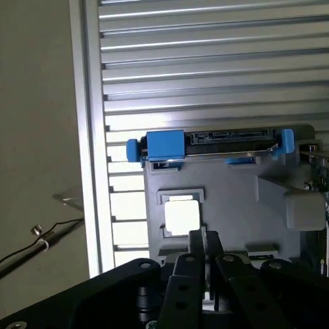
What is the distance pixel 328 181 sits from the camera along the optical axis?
253mm

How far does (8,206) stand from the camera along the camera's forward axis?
129.1 cm

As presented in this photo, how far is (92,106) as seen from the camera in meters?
0.363

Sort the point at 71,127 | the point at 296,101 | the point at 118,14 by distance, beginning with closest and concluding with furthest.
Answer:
the point at 296,101
the point at 118,14
the point at 71,127

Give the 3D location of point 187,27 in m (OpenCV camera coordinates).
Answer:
(0.029, -0.172, 0.336)

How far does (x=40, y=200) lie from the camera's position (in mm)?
1264

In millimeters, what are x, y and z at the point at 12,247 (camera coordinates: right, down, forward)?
(-712, 392, 1299)

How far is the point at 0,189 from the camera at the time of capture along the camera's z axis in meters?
1.293

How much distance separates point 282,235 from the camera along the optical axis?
1.074 feet

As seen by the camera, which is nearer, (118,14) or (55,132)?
(118,14)

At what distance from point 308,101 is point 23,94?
49.80 inches

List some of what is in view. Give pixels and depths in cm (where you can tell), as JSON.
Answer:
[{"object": "cpu", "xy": [183, 215], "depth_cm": 32.7}, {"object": "hard drive", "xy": [217, 143], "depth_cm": 18.8}, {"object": "loose cable", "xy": [39, 237]}]

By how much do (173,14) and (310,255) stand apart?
326 millimetres

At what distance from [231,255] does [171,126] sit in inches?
9.83

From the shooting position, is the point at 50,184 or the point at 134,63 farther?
the point at 50,184

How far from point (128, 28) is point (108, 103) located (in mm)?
99

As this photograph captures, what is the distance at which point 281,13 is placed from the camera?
321 mm

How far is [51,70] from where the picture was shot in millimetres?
1234
